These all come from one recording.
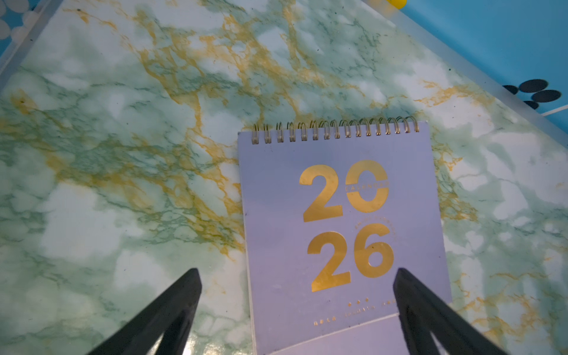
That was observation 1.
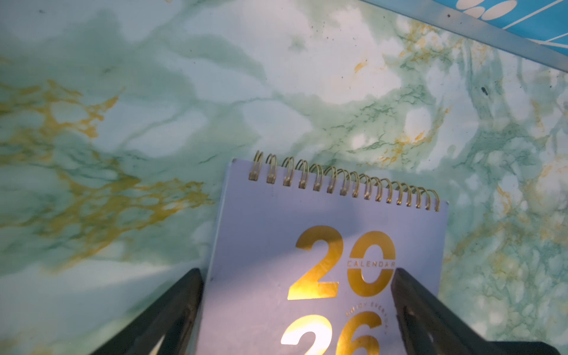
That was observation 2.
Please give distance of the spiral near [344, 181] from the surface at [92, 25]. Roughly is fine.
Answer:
13 cm
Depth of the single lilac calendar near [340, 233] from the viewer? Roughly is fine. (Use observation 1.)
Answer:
15 cm
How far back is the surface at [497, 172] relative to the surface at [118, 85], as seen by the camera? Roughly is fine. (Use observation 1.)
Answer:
6 cm
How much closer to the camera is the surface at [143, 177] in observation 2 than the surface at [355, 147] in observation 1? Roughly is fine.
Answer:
7 cm
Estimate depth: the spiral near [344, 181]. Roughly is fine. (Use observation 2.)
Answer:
12 cm
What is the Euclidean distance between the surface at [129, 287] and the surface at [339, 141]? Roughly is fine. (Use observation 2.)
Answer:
12 cm
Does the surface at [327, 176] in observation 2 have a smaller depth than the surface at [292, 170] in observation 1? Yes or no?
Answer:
Yes
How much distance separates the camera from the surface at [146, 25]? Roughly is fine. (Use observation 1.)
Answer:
14 cm
